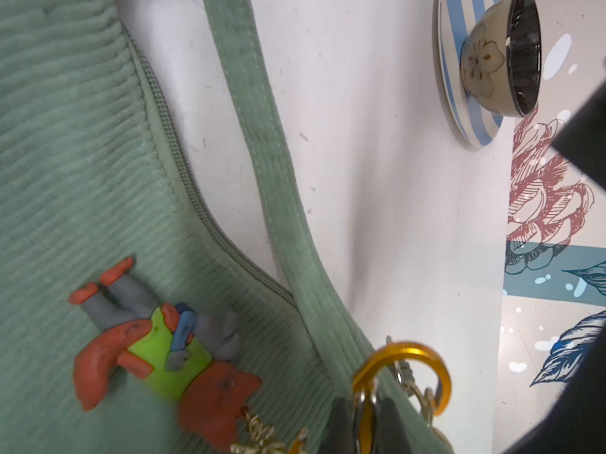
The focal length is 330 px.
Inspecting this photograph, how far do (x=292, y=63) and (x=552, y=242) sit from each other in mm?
497

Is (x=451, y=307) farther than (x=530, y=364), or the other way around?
(x=530, y=364)

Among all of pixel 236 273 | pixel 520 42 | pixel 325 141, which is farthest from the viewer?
pixel 520 42

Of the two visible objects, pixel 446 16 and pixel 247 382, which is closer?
pixel 247 382

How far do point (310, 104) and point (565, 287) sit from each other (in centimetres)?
50.2

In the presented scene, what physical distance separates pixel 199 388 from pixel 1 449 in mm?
54

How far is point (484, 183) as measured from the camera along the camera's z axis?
40.0cm

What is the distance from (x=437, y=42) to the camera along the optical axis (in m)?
0.30

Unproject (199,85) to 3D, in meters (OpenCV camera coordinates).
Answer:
(-0.047, -0.062, 0.166)

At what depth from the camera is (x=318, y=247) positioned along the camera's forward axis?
0.715 ft

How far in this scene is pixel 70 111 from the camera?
0.12 m

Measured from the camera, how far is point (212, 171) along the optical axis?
0.17 m

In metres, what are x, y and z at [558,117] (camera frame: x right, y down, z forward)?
(0.405, -0.163, 0.453)

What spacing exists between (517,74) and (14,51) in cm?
40.5

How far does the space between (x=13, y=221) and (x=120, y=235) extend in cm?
2.9

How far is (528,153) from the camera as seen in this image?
48.3 centimetres

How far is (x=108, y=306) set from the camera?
0.13 metres

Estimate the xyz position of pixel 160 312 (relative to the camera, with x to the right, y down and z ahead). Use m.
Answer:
(-0.051, 0.030, 0.134)

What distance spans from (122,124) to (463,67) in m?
0.32

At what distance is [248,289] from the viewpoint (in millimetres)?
172

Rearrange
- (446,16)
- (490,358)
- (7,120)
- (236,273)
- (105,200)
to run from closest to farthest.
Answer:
(7,120) < (105,200) < (236,273) < (446,16) < (490,358)

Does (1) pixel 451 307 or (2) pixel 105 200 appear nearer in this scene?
(2) pixel 105 200

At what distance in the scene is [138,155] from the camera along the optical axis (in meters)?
0.14
